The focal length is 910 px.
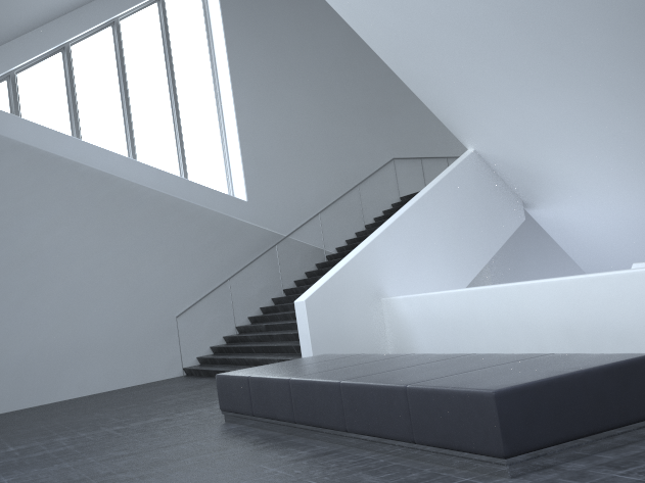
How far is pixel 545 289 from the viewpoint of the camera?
11.2 metres

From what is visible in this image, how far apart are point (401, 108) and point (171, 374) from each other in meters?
10.4

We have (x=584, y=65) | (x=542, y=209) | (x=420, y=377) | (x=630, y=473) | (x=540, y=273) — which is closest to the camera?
(x=630, y=473)

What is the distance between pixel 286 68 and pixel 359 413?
645 inches

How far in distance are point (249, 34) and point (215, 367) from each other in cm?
855

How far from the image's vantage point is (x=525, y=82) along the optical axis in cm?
1390

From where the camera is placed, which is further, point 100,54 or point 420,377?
point 100,54

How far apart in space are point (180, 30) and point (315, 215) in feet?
18.5

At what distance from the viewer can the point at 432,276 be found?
1635 centimetres

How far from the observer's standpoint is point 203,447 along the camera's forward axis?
925cm

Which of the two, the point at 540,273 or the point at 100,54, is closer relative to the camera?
the point at 100,54

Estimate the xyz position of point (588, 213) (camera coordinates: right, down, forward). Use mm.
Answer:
(5232, -543, 17704)

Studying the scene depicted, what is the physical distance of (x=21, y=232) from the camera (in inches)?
706

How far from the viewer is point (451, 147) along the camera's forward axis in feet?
87.6

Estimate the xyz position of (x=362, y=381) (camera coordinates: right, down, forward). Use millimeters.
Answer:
(337, 1172, 7705)

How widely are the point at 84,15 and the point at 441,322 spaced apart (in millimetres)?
10911

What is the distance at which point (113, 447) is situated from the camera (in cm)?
1027

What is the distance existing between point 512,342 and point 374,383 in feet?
16.3

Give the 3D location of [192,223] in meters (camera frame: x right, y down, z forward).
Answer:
(-2.92, -0.42, 20.51)

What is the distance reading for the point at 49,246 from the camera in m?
18.3

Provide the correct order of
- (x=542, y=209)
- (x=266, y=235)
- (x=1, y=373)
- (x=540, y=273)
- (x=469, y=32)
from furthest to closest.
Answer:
(x=540, y=273) > (x=266, y=235) > (x=542, y=209) > (x=1, y=373) > (x=469, y=32)

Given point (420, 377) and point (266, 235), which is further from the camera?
point (266, 235)

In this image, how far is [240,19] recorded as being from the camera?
22181mm
